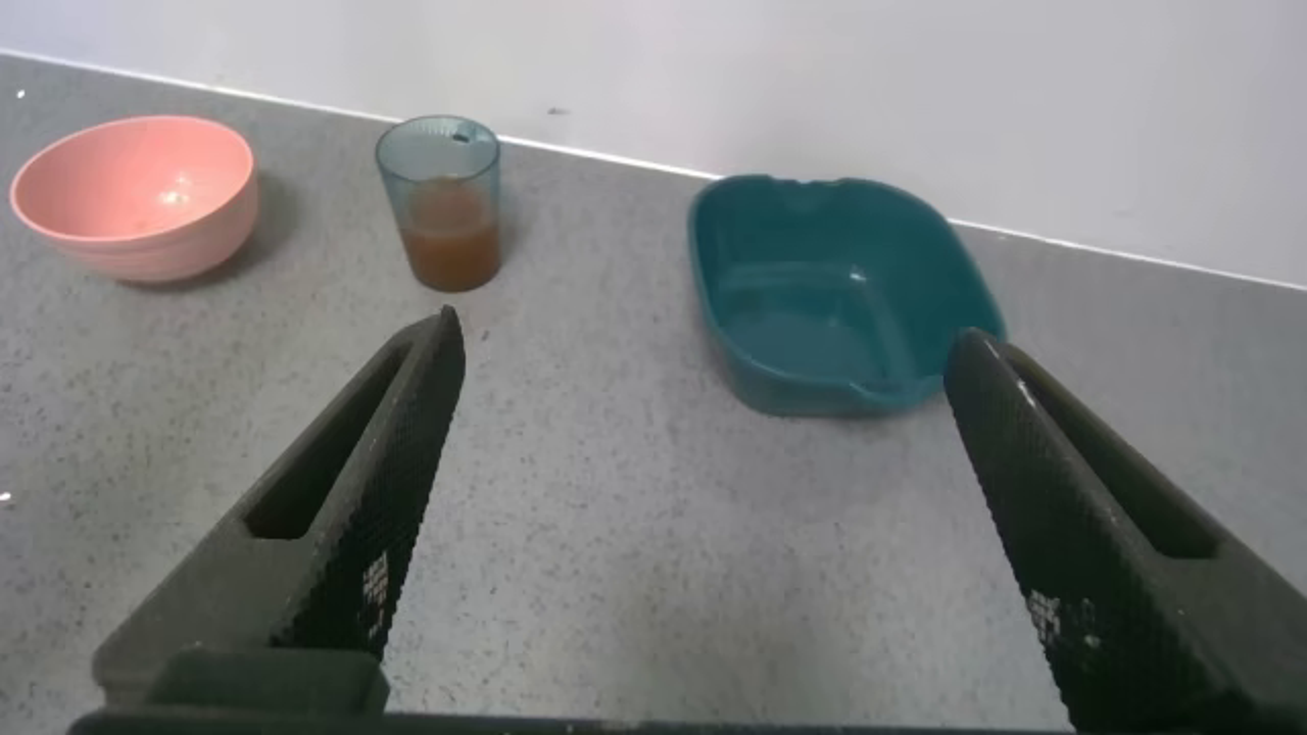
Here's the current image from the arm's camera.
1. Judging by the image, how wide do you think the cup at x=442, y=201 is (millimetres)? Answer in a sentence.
I'd say 73 millimetres.
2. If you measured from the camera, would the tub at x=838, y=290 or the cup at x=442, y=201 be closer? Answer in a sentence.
Pretty sure it's the cup.
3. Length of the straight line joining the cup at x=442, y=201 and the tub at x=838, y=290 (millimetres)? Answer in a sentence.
I'd say 324 millimetres.
